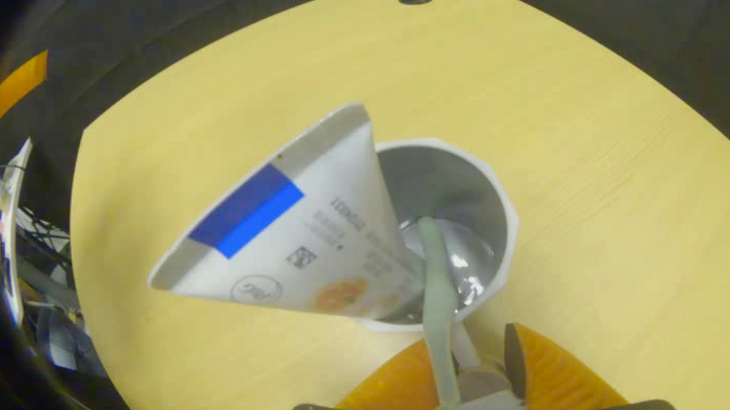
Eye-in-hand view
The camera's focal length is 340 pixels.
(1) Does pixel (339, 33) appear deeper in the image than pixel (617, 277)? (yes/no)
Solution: yes
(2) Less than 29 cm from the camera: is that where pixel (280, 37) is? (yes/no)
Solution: no
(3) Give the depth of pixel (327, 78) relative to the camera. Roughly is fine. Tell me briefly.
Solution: 32 cm.
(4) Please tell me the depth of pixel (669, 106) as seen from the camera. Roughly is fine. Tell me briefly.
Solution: I'd estimate 23 cm.
